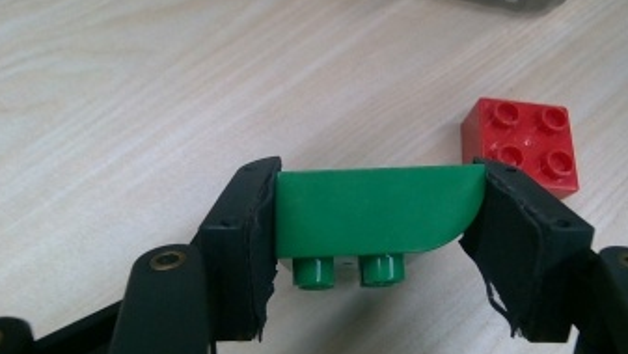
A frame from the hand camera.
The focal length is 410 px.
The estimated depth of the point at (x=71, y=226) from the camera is 14.1 cm.
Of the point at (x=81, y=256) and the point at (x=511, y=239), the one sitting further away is the point at (x=81, y=256).
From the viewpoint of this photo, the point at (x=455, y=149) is 15.0 cm away.
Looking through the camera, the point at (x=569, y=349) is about 12.4 cm away.
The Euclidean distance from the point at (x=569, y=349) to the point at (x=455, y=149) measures 7.6 cm.
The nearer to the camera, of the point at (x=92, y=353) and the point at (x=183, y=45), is the point at (x=92, y=353).
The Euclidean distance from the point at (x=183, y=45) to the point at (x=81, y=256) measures 8.8 cm.
